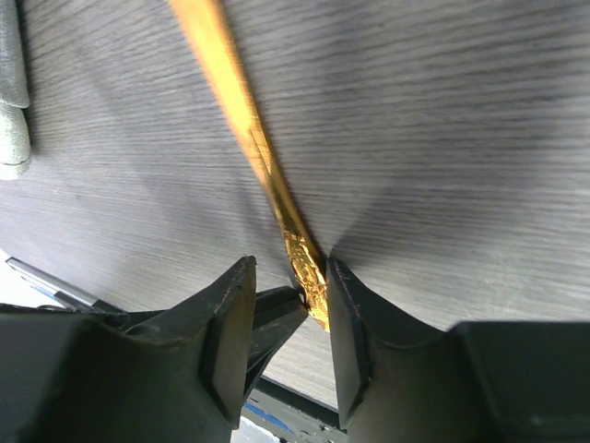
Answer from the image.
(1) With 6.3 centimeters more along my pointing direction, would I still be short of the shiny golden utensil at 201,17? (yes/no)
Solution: no
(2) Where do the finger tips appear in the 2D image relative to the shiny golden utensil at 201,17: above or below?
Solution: below
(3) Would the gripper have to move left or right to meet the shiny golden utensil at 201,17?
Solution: left
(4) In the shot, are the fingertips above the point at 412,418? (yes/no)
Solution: yes
